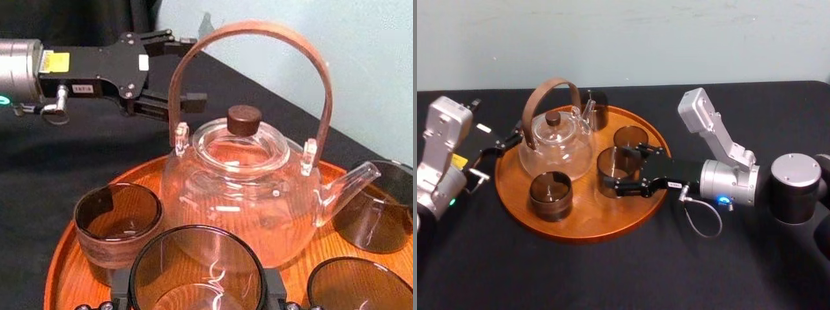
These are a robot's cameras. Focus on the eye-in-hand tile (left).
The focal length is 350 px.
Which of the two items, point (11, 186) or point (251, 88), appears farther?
point (251, 88)

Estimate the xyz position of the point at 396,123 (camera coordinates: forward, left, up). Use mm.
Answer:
(442, -233, 38)

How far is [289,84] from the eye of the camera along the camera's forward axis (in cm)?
59.6

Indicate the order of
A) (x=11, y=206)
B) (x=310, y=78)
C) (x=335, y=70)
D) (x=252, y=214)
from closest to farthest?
1. (x=252, y=214)
2. (x=11, y=206)
3. (x=335, y=70)
4. (x=310, y=78)

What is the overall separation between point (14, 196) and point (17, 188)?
0.015 m

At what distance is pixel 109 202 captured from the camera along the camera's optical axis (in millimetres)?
298

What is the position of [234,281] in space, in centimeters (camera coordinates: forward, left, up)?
(19.0, -1.5, -7.1)

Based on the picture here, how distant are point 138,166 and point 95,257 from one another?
0.157 metres

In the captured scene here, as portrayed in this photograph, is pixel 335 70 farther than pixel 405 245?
Yes

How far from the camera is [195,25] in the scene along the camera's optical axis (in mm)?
841

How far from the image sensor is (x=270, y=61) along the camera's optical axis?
62.8 centimetres

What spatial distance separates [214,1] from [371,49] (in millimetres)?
391

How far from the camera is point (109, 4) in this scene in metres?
0.952

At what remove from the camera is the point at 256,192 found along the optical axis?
0.858ft

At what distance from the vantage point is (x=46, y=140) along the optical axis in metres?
0.474

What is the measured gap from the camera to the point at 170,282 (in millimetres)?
196

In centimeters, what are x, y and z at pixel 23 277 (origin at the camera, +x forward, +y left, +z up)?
(28.4, 15.9, -10.6)

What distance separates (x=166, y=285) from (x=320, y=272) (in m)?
0.103

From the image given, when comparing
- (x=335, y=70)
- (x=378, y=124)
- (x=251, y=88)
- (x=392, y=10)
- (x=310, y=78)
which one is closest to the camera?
(x=392, y=10)

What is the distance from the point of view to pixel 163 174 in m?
0.303

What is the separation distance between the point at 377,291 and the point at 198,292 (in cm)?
12.4

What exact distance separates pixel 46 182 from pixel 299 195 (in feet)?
0.943

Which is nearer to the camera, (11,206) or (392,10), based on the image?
(11,206)
